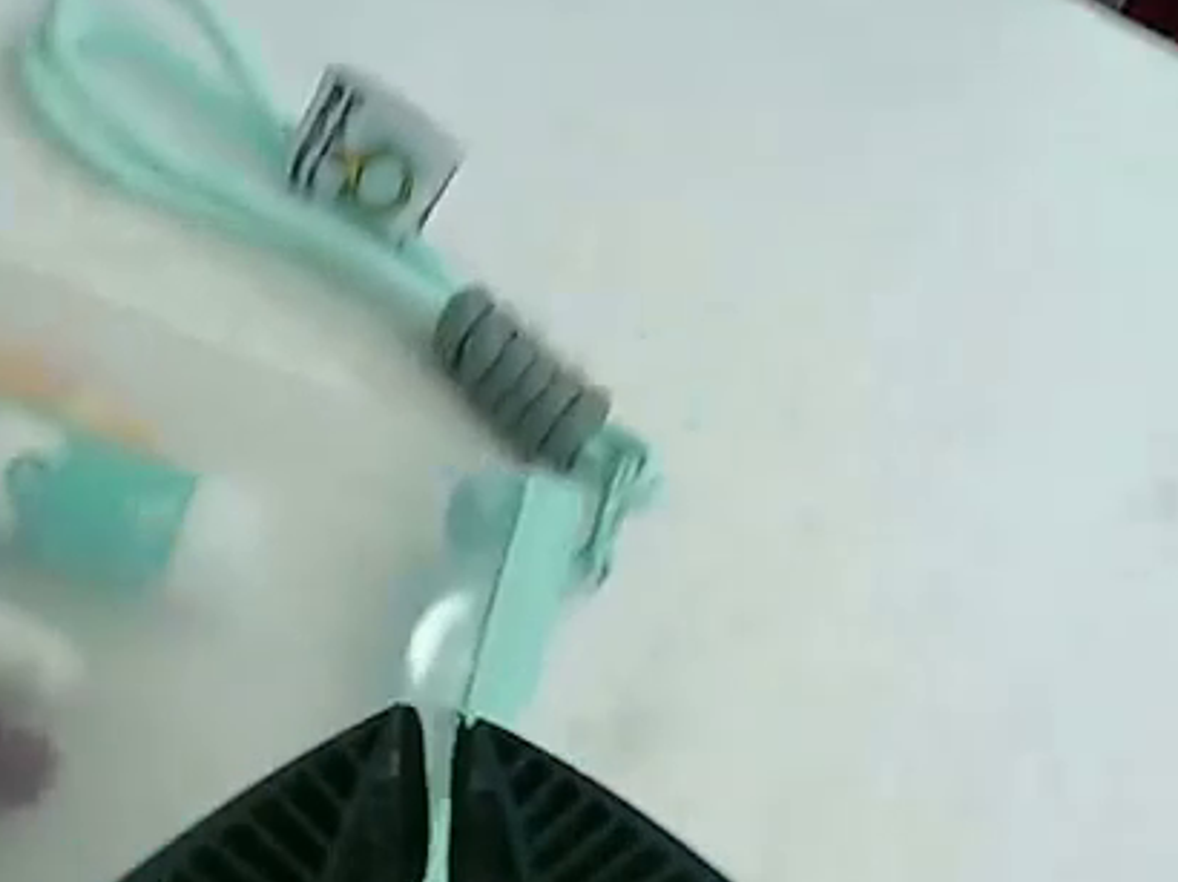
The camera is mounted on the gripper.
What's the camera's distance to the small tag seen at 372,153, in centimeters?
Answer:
Around 25.5 cm.
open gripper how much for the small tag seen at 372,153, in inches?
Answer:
I'd put it at 1.2 in.
